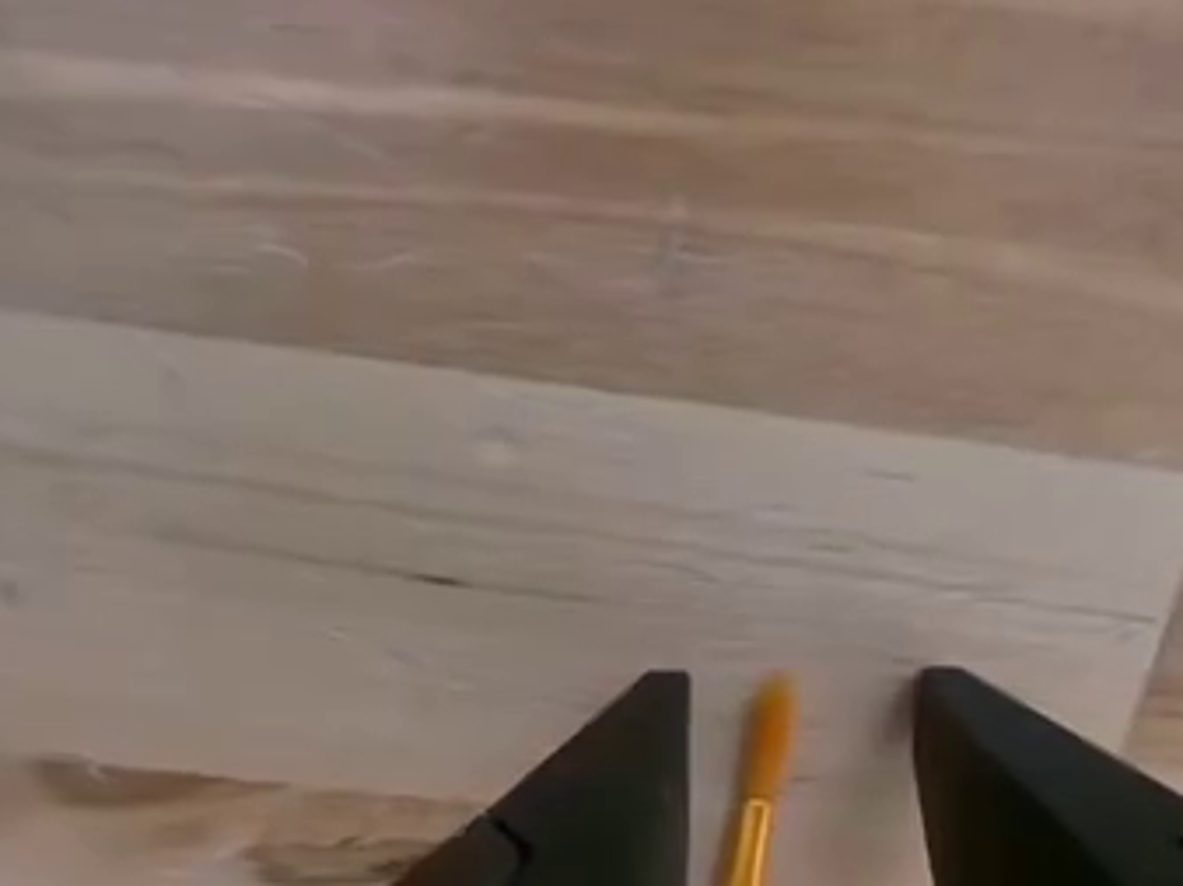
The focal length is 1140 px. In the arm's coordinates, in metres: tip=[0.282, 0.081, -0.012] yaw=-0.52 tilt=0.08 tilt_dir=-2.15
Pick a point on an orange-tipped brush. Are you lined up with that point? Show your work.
Orange-tipped brush: pixel (747, 838)
Going straight down, the gripper lands at: (823, 699)
Gap right in the picture ~ -0.008 m
Gap up in the picture ~ -0.017 m
Picture right, in the arm's axes = (cos(yaw), sin(yaw)) = (cos(-0.52), sin(-0.52)) = (0.868, -0.497)
Picture up, in the arm's axes = (-sin(yaw), cos(yaw)) = (0.497, 0.868)
Move = gap right * picture right + gap up * picture up = -0.008 * (0.868, -0.497) + (-0.017) * (0.497, 0.868) = (-0.015, -0.011) m
Goal = tip + move = (0.282, 0.081) + (-0.015, -0.011) = (0.267, 0.070) m
Distance to move = sqrt((-0.015)**2 + (-0.011)**2) = 0.019 m
Lined up (within 0.02 m)? 0.019 < 0.02, so yes
